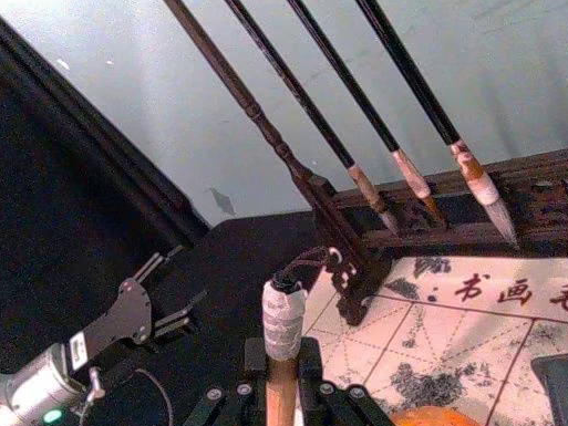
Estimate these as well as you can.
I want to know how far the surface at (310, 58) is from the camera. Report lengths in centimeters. 44.5
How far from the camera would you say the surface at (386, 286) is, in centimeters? 41.0
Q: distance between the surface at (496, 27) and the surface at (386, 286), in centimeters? 22.9
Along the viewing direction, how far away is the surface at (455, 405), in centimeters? 27.7
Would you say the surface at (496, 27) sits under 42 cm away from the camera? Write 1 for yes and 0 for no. 1
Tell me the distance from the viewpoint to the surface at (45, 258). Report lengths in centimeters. 85.0
